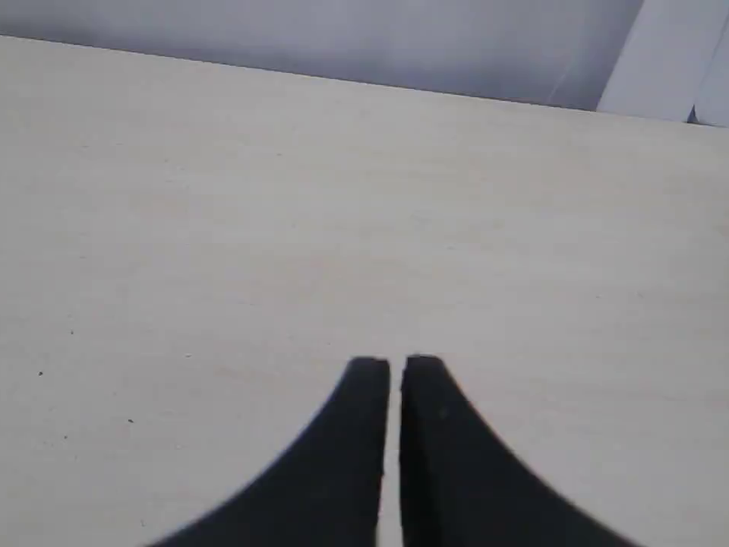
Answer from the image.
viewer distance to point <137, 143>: 507 millimetres
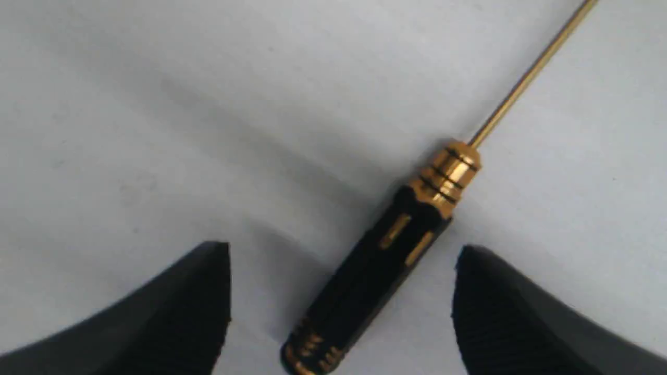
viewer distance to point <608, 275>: 150 millimetres
